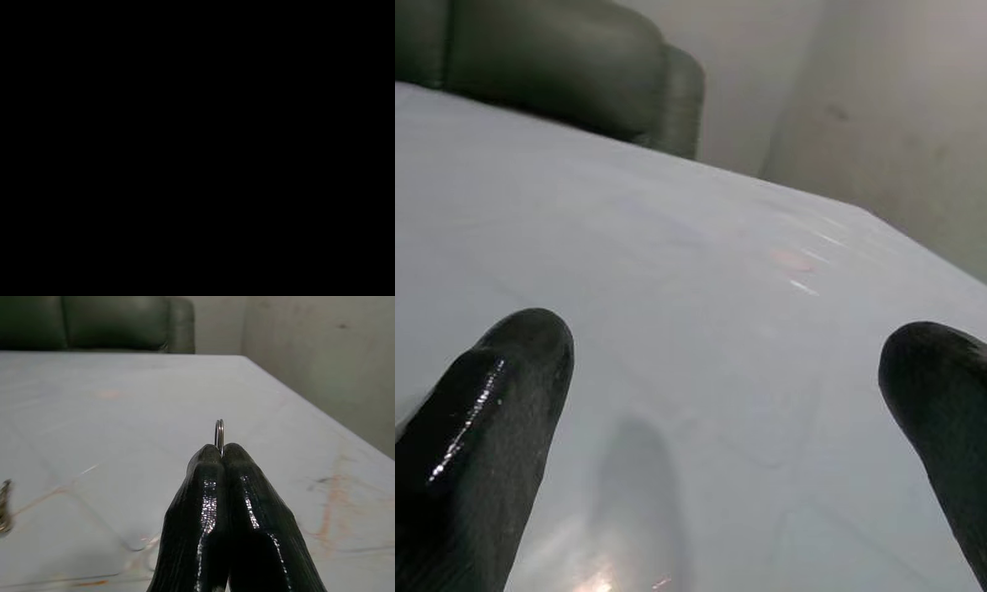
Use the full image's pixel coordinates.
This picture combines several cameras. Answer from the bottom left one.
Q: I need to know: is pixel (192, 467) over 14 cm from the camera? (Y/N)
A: N
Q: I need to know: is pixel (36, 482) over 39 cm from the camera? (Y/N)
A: N
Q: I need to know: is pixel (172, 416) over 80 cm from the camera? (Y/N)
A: N
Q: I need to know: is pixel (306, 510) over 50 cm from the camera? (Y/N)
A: N
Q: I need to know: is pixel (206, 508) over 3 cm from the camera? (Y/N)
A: Y
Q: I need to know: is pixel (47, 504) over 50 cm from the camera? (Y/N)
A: N
